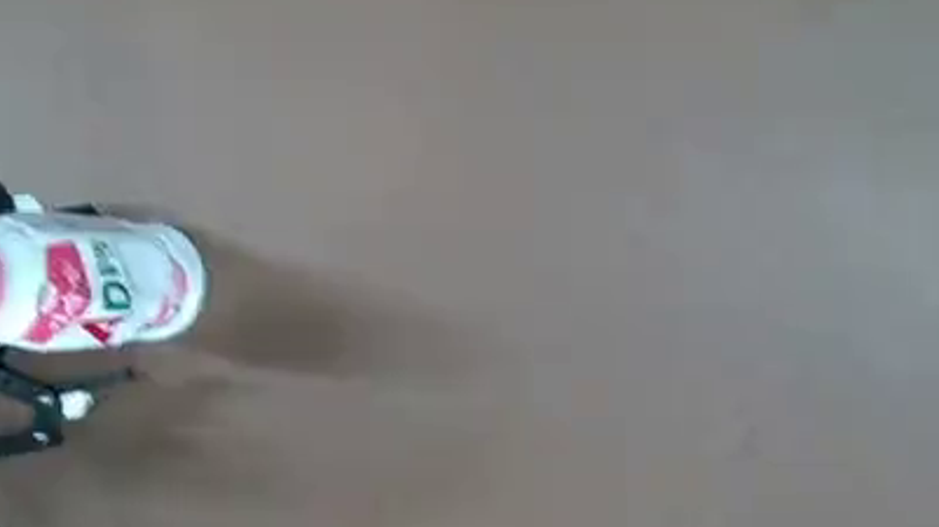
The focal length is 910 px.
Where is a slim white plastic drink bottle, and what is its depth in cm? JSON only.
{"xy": [26, 279], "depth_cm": 34.5}
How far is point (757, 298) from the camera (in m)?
0.473
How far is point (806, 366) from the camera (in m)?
0.472
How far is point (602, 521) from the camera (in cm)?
50.1
